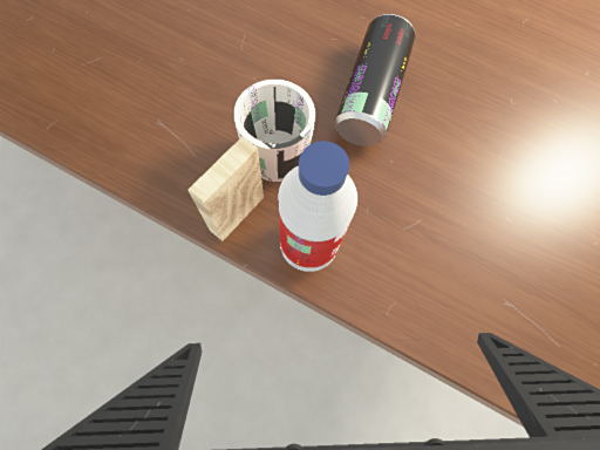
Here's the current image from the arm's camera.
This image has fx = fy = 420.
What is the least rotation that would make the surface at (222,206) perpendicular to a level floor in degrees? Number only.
0
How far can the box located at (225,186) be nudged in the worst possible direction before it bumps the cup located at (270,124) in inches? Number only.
0.3
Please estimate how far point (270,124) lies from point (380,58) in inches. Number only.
5.0
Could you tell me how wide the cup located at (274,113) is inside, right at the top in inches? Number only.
2.4
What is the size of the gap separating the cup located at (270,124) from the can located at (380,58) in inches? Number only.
1.2
